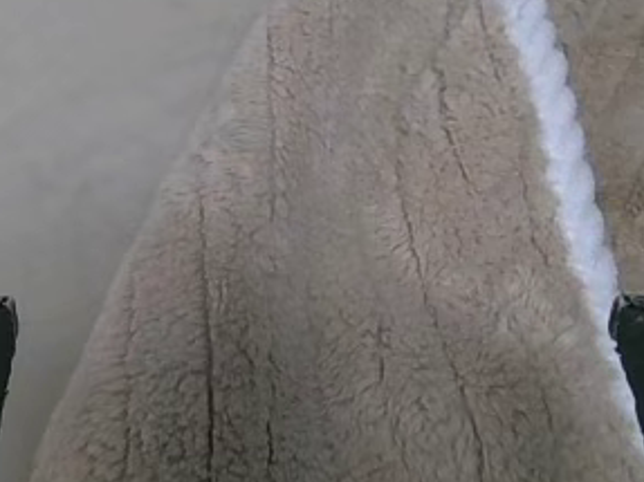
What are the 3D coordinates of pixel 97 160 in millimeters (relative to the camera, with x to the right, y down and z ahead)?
(-50, -18, 193)

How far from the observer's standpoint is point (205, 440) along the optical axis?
0.379 feet

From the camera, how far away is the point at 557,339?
131 mm

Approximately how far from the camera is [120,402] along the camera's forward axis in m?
0.116

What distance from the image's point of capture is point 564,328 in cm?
13.2

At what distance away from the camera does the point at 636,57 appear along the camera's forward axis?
0.179m

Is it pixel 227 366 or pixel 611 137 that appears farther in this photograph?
pixel 611 137

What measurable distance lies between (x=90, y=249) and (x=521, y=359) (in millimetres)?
87

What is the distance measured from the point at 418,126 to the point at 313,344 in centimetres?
4.9

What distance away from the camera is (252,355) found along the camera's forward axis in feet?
0.413

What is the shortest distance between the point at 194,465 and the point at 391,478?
0.027m

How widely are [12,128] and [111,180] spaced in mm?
33

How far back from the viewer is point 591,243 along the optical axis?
0.142 meters

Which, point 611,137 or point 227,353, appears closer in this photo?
point 227,353

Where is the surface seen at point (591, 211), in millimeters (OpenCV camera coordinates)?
(43, -5, 147)

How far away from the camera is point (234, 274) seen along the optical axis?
13.4cm

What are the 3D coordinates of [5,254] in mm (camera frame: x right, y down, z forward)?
(-65, 3, 176)

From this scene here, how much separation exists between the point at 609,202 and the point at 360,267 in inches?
1.83

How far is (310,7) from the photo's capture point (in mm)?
174

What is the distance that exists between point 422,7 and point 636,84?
0.043 metres

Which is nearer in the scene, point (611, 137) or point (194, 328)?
point (194, 328)
